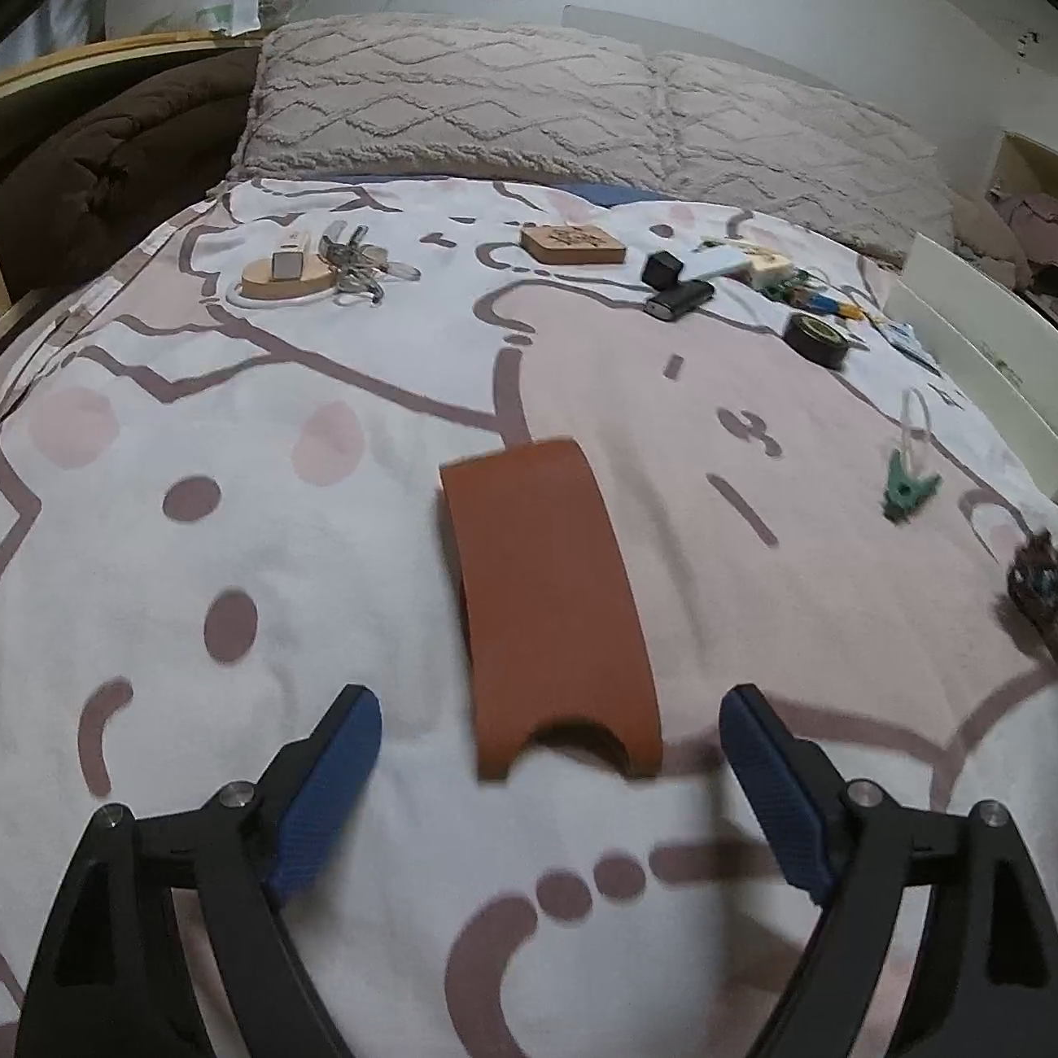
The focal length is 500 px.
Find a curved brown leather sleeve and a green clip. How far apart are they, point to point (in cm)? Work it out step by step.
Curved brown leather sleeve: pixel (557, 648), depth ≈ 12.4 cm
Green clip: pixel (906, 494), depth ≈ 19.6 cm
Difference across the image ≈ 18.1 cm
Depth difference = 19.6 - 12.4 = 7.2 cm
Total distance = √(difference across the image² + depth difference²) = √(18.1² + 7.2²) = 19.5 cm
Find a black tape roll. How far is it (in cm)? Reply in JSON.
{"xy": [810, 336], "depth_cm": 27.1}
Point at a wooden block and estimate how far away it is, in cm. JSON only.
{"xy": [553, 244], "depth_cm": 33.2}
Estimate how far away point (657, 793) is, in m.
0.11
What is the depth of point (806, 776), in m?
0.08
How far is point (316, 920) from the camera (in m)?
0.08
